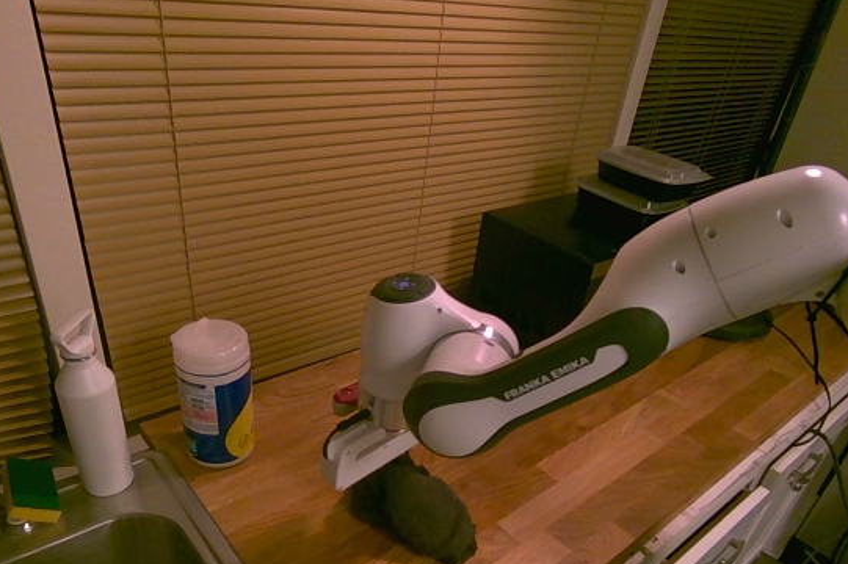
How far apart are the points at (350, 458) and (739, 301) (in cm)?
43.4
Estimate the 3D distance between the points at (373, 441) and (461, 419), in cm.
19.1
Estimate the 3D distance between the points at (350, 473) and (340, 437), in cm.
5.5
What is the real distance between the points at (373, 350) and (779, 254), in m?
0.38
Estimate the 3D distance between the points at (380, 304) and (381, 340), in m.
0.04
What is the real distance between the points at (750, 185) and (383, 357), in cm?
37.4
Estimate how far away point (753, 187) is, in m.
0.51
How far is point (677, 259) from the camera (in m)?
0.52
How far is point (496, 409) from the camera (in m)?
0.59
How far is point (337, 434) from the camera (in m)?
0.73
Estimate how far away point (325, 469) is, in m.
0.77
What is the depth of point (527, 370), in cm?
56.1
